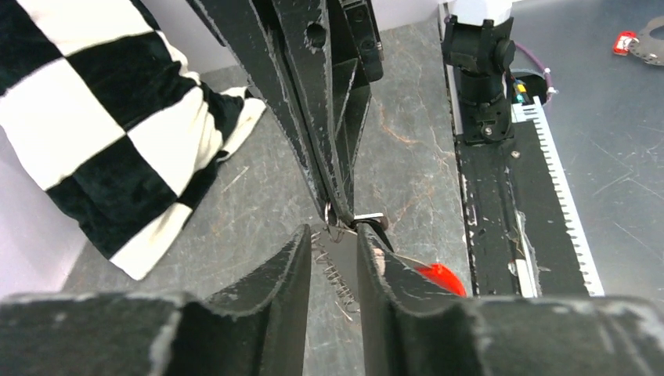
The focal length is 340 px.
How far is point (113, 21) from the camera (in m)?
0.541
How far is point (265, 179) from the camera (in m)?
0.606
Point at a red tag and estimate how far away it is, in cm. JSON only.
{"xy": [626, 35], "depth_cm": 52.9}
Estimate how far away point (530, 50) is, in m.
0.585
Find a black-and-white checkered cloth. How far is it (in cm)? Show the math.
Pixel: (120, 128)
Edges: (36, 182), (160, 31)
Size in the image = sqrt((160 - 36)^2 + (182 - 31)^2) = 195 px
Actual size ≈ 31.8 cm
Depth = focal length * actual size / size in the image = 340 * 31.8 / 195 = 55.4 cm
